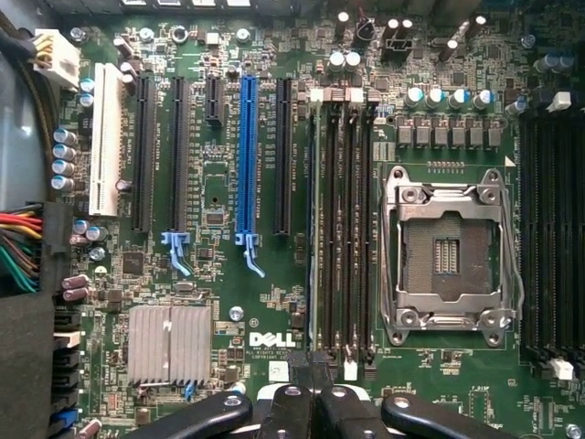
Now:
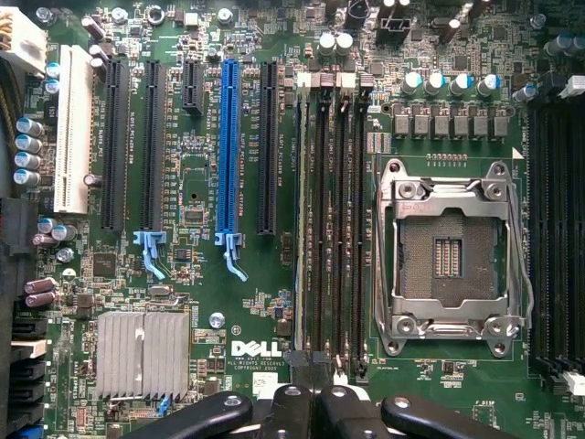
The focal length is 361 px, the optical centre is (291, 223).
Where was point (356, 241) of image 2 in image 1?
[364, 241]
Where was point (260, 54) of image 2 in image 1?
[275, 70]
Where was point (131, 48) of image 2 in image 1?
[157, 65]
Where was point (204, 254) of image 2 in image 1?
[224, 253]
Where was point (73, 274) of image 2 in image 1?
[104, 272]
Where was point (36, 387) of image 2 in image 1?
[72, 374]
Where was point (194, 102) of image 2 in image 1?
[216, 115]
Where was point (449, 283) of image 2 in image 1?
[448, 279]
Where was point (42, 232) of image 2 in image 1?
[77, 233]
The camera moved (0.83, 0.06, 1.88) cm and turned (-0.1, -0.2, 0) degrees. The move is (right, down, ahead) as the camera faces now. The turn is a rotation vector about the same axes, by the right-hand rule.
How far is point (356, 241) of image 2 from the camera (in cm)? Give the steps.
Same point in image 1: (364, 241)
Lens distortion: small
Without the rotation = (364, 241) rotated by (0.1, 0.2, 0) degrees = (365, 240)
Shift in x = 365 − 356 = 9 px, too small to triangulate
Depth ≈ 19.0 cm
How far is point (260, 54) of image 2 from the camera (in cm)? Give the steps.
Same point in image 1: (275, 70)
Lens distortion: small
Without the rotation = (275, 70) rotated by (0.1, 0.2, 0) degrees = (276, 69)
Shift in x = 276 − 260 = 16 px
Pixels from centre = 276 − 291 = -15 px
Depth = (focal length × move right − pixels from centre × move ahead) / shift = (361 × 0.83 − (-15) × 1.88) / 16 = (299.63 − (-28.2)) / 16 = 327.83 / 16 = 20.5 cm
